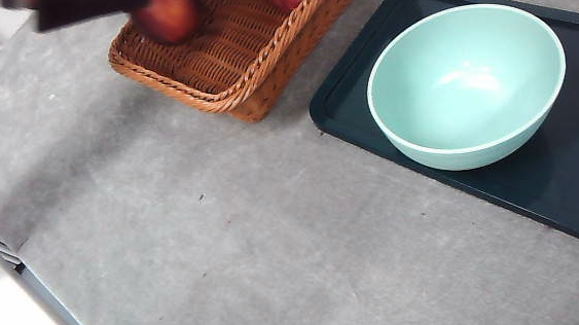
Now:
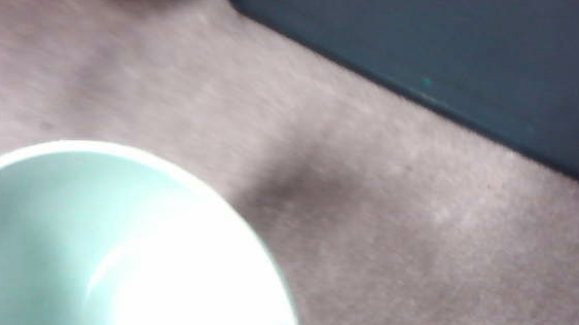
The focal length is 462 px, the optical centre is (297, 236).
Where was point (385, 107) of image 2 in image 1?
[407, 178]
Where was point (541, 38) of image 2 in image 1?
hidden
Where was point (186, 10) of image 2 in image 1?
[290, 130]
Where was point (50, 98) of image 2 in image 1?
[206, 181]
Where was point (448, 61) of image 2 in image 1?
hidden
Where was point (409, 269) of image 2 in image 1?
[421, 272]
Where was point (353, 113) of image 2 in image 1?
[387, 183]
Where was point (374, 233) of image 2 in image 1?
[399, 252]
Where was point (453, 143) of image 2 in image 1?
[449, 197]
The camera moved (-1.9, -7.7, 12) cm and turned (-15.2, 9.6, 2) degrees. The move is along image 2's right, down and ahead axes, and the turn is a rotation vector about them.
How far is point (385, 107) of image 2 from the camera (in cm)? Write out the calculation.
In image 1: (407, 178)
Lens distortion: small
Without the rotation = (407, 178) rotated by (15.2, -9.6, -2) degrees = (328, 46)
Disparity in y = 46 − 107 = -61 px
Pixels from centre = 46 − 236 = -190 px
Depth = (focal length × move down − pixels from centre × move ahead) ÷ disparity = (462 × (-7.7) − (-190) × 12) ÷ (-61) = (-3557.4 − (-2280)) ÷ (-61) = -1277.4 ÷ (-61) = 20.9 cm
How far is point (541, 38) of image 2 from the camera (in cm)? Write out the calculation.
In image 1: hidden, so can't triangulate
Depth by eye ≈ 20.3 cm
